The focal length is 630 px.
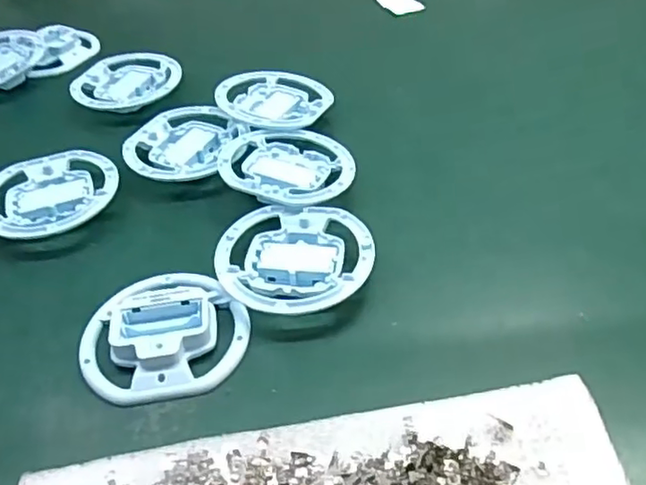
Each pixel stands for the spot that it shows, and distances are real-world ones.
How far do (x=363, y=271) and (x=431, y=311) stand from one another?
0.052m

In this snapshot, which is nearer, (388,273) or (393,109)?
(388,273)

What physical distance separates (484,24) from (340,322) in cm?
65.7

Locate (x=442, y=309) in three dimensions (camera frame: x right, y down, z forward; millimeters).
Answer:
(79, 44, 415)

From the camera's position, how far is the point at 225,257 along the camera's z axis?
1.418ft

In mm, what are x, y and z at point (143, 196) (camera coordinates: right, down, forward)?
(-149, -38, 521)

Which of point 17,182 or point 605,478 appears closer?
point 605,478

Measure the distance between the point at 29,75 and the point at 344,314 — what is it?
50.2cm

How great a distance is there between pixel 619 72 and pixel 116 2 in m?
0.723

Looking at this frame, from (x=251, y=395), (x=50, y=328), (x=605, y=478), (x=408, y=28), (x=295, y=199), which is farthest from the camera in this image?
(x=408, y=28)

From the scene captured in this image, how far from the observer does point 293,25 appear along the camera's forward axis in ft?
3.189

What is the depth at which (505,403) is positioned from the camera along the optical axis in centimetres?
34.6

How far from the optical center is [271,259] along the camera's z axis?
0.439 metres

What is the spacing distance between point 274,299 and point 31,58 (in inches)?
18.74

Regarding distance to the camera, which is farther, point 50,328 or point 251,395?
point 50,328

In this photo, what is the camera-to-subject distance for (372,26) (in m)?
0.902

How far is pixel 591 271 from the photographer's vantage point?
43.0 centimetres

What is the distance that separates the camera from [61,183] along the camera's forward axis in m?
0.530

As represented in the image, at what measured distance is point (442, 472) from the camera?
0.299 m

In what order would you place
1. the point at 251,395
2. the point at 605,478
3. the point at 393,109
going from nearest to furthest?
the point at 605,478 < the point at 251,395 < the point at 393,109

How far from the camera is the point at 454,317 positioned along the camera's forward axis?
0.409 meters

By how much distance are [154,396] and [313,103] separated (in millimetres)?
322

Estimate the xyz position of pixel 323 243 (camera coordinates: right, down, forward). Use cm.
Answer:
(0.0, 0.1, 44.9)
